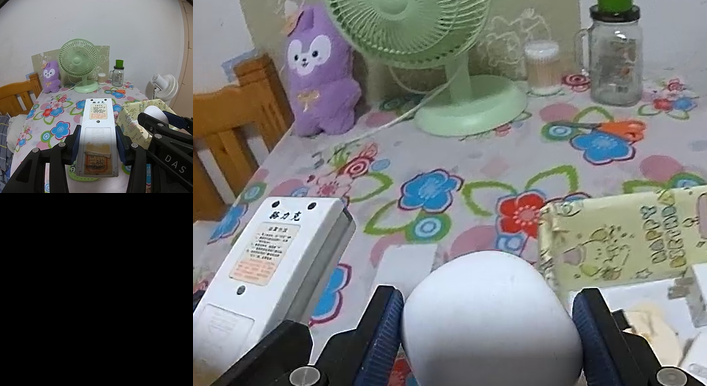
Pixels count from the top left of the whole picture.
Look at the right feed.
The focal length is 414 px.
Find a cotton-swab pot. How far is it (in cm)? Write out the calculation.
Pixel: (542, 68)
Edge pixels: (541, 41), (546, 95)
Apparent size = sqrt((546 - 541)^2 + (95 - 41)^2) = 54 px
Real size ≈ 8.5 cm
Distance from the camera = focal length * real size / apparent size = 414 * 8.5 / 54 = 65.2 cm
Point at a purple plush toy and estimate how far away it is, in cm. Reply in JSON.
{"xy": [320, 68], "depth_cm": 59.5}
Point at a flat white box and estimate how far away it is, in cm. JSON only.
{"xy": [404, 263], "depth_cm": 35.3}
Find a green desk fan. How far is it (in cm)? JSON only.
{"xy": [410, 1], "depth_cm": 42.0}
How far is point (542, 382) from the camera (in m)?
0.099
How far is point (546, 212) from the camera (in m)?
0.272
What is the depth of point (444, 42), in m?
0.469
